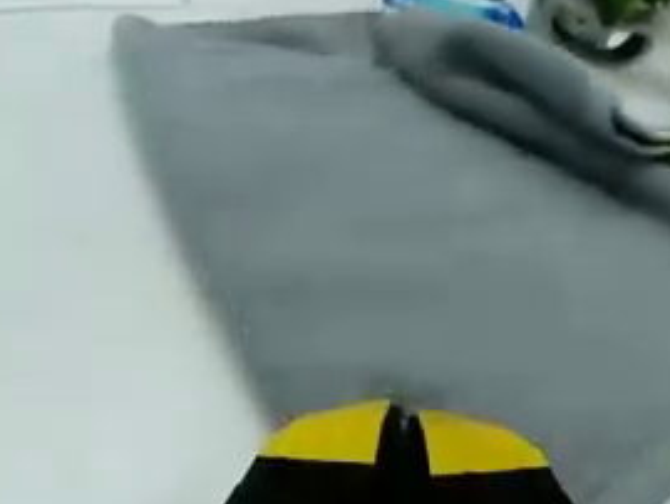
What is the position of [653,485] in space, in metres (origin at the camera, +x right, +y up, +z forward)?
(0.085, -0.068, 0.116)

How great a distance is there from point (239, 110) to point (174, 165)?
2.18 inches

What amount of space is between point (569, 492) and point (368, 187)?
0.445 ft

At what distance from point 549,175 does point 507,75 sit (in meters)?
0.069

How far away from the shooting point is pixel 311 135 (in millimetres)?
231

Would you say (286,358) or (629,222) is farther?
(629,222)

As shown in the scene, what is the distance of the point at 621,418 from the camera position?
132 mm

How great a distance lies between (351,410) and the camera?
0.110 metres

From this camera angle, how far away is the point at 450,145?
0.249 m

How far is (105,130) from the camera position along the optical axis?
0.214 meters

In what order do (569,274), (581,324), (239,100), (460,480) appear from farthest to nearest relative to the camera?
(239,100), (569,274), (581,324), (460,480)

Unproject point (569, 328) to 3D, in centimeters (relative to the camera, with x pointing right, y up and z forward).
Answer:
(7.6, -2.7, 16.0)

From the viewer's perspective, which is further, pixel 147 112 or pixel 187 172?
pixel 147 112

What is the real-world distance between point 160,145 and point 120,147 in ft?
0.059

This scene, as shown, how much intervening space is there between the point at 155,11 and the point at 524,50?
28.8 centimetres

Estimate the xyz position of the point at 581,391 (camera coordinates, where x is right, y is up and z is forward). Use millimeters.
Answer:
(71, -43, 139)

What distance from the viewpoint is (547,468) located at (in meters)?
0.082

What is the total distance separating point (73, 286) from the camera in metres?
0.141

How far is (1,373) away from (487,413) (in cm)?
12.5

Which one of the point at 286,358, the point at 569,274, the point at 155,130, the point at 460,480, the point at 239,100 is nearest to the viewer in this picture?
the point at 460,480

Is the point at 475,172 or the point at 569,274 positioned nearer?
the point at 569,274

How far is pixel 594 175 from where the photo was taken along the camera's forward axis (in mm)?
246

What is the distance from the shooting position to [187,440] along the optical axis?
0.113 meters
